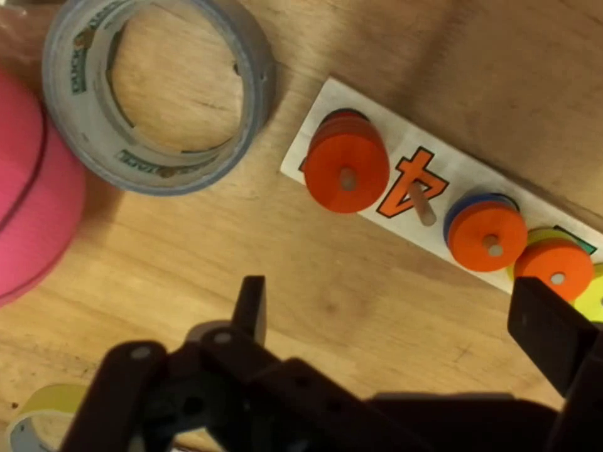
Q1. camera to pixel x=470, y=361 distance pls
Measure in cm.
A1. 29.9 cm

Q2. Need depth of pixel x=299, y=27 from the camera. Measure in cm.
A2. 22.1 cm

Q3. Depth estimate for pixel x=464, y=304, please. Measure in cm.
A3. 28.0 cm

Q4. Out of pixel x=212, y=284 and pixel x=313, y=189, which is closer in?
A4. pixel x=313, y=189

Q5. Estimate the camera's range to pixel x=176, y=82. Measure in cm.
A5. 23.6 cm

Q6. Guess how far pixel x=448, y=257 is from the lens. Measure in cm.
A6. 26.0 cm

